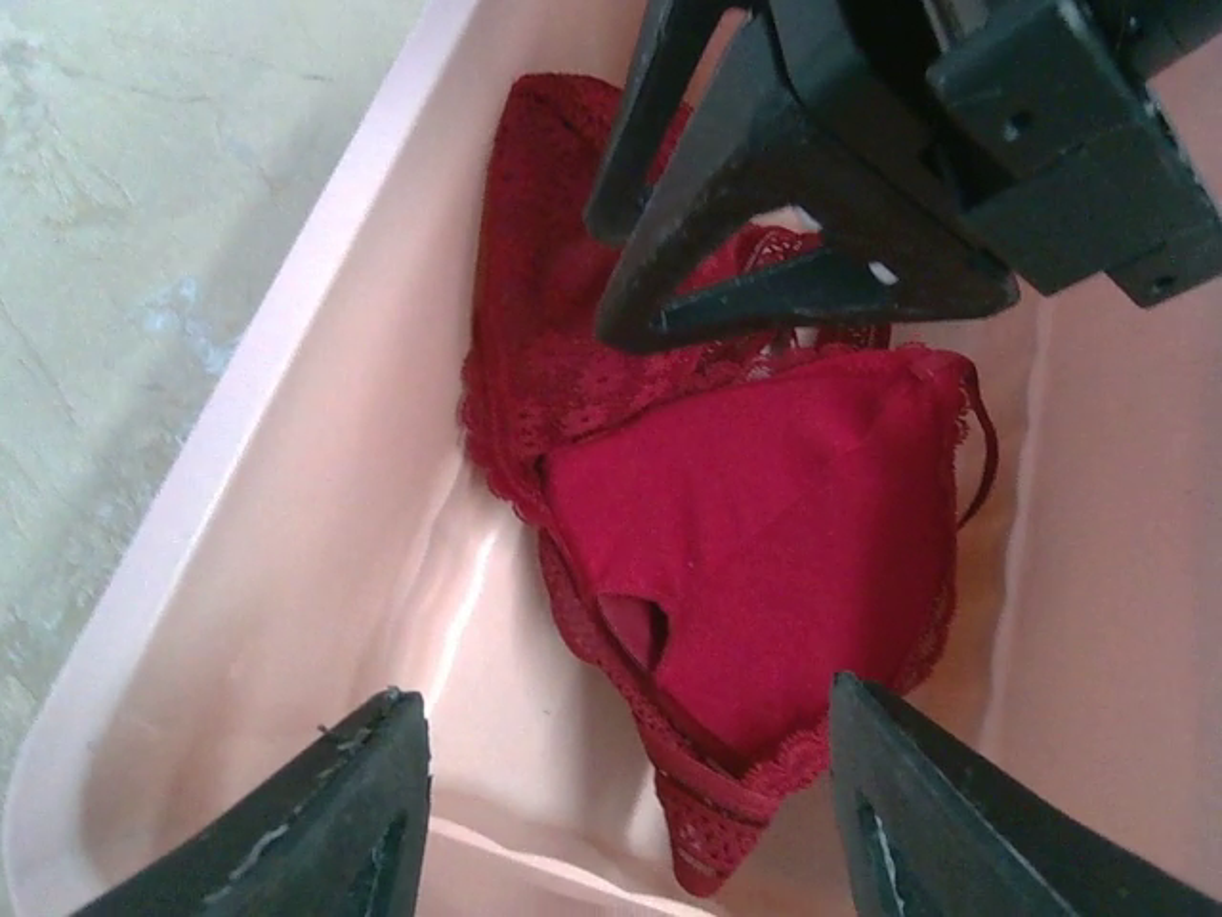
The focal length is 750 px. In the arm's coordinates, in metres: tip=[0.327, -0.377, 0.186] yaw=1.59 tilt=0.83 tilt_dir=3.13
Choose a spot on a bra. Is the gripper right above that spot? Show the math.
Bra: at (764, 533)
Where the gripper would land: (612, 746)
Offset right in the picture ≈ 0.048 m
Offset up in the picture ≈ 0.061 m
Picture right, in the arm's axes = (cos(yaw), sin(yaw)) = (cos(1.59), sin(1.59)) = (-0.019, 1.000)
Picture up, in the arm's axes = (-sin(yaw), cos(yaw)) = (-1.000, -0.019)
Move = offset right × picture right + offset up × picture up = 0.048 × (-0.019, 1.000) + 0.061 × (-1.000, -0.019) = (-0.062, 0.047) m
Goal = tip + move = (0.327, -0.377) + (-0.062, 0.047) = (0.265, -0.330) m
Distance to move = √((-0.062)² + 0.047²) = 0.078 m
Lined up (within 0.02 m)? 0.078 ≥ 0.02, so no
